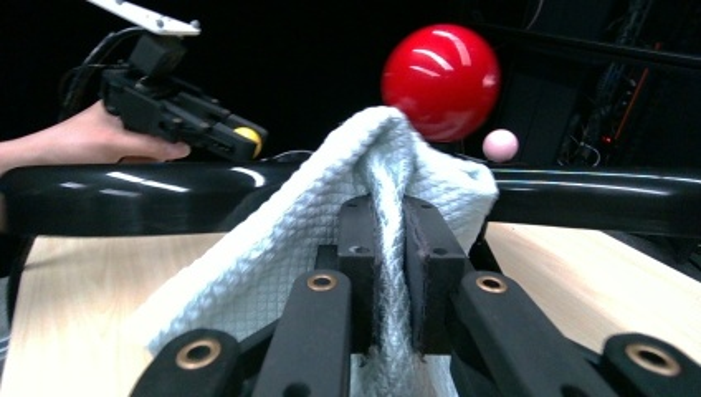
### Who's closer to the camera, the spot at (635,85) or the spot at (250,258)?
[A] the spot at (635,85) [B] the spot at (250,258)
[B] the spot at (250,258)

### between the spot at (329,197) and the spot at (349,95) which is further from camera
[A] the spot at (329,197) [B] the spot at (349,95)
[B] the spot at (349,95)

### Of the spot at (582,42) and the spot at (288,277), which is a longer way from the camera?
[A] the spot at (582,42) [B] the spot at (288,277)
[A] the spot at (582,42)

### what is distance of the spot at (328,68) to the camera
[A] 72 centimeters [B] 110 centimeters [C] 48 centimeters
[B] 110 centimeters

